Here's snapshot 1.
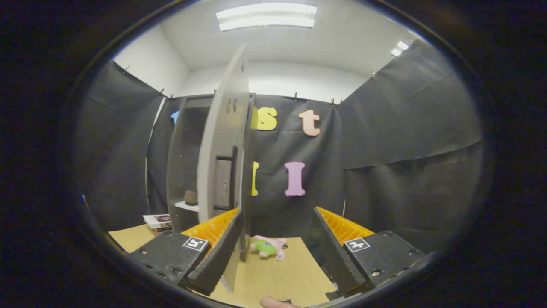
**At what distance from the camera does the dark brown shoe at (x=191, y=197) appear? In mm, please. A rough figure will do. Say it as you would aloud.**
five hundred thirty-six millimetres

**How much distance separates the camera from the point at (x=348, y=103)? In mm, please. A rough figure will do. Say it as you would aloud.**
one thousand forty-one millimetres

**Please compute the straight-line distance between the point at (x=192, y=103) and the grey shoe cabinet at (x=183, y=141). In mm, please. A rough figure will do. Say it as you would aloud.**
two hundred forty-three millimetres

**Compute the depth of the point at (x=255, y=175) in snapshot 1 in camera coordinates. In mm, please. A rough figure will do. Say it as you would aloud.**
one thousand nineteen millimetres

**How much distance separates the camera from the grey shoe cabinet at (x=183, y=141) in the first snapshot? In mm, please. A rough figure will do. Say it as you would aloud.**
six hundred twenty-three millimetres

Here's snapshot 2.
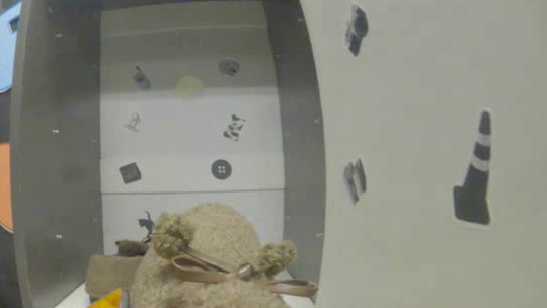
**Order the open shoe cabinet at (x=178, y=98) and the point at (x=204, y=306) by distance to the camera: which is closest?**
the point at (x=204, y=306)

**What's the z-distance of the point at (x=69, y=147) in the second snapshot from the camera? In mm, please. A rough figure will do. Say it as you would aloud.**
three hundred ninety-nine millimetres

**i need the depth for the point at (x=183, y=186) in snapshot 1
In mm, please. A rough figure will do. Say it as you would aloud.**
six hundred eighteen millimetres

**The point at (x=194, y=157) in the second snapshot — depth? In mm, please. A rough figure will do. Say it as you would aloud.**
five hundred sixty-five millimetres

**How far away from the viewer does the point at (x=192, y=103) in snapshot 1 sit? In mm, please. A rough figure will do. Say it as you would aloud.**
five hundred eighty-four millimetres

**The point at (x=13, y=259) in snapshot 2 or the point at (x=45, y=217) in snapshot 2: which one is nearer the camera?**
the point at (x=45, y=217) in snapshot 2

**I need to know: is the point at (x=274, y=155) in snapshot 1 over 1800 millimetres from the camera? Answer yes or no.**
no

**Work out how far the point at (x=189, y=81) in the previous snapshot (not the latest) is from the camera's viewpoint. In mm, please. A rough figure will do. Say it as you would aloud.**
one thousand six hundred one millimetres

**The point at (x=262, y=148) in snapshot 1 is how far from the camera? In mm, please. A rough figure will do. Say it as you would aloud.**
one thousand seventy millimetres

